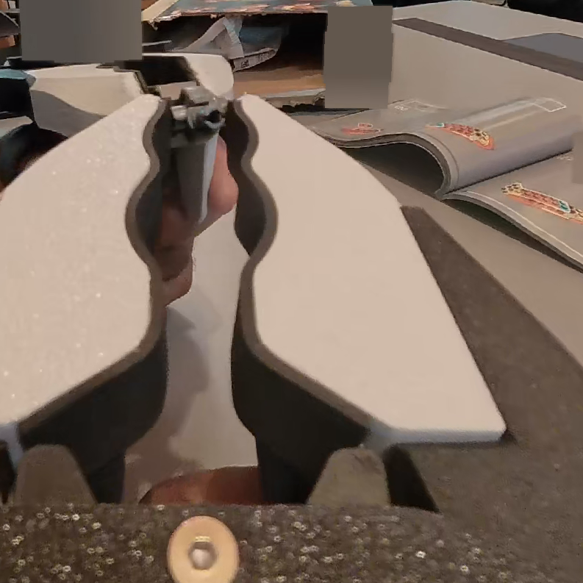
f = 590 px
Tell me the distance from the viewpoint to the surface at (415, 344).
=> I'd say 3.1 in.
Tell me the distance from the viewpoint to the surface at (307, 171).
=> I'd say 4.0 in.
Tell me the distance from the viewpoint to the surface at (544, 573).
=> I'd say 2.5 in.
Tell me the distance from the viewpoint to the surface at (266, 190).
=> I'd say 3.8 in.
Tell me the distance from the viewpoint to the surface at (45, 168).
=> I'd say 3.7 in.
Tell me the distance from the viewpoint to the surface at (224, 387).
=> I'd say 10.5 in.
